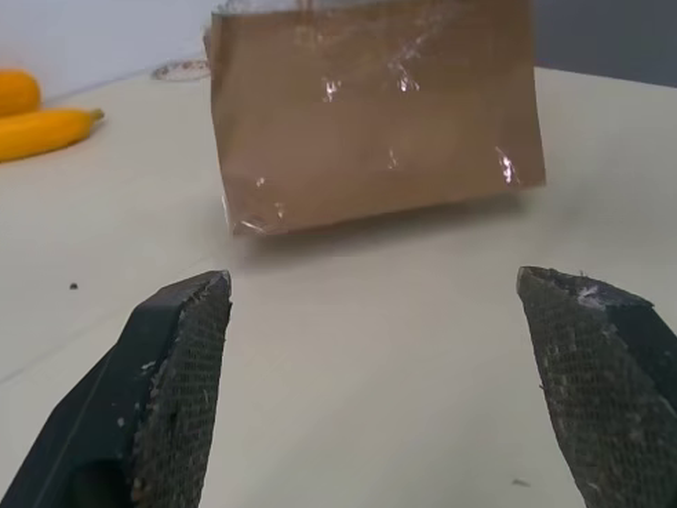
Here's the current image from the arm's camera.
pixel (182, 73) depth estimate (mm):
710
pixel (302, 90) depth estimate (mm):
316
pixel (545, 291) depth estimate (mm):
92
